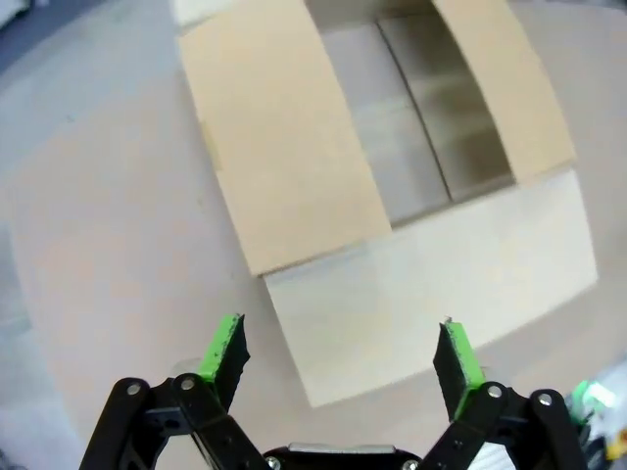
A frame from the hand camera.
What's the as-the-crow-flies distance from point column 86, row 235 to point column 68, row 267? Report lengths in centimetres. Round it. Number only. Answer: 6
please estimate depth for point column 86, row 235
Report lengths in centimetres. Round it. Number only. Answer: 39
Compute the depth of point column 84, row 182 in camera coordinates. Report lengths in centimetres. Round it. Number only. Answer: 39
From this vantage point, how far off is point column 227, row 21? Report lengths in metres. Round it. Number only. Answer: 0.27
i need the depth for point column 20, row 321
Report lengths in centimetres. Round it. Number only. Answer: 39
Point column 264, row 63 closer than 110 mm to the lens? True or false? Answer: false
